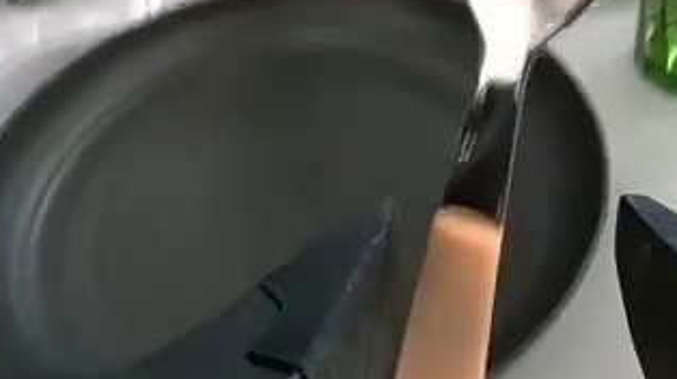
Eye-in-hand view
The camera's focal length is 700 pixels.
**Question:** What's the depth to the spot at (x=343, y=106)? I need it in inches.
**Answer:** About 13.6 inches.

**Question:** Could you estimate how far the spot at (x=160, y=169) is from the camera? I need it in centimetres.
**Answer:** The camera is 33.4 centimetres from the spot at (x=160, y=169).

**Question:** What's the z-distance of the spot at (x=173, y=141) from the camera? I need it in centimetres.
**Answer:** The camera is 34.5 centimetres from the spot at (x=173, y=141).

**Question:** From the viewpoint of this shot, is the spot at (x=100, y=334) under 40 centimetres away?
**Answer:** Yes

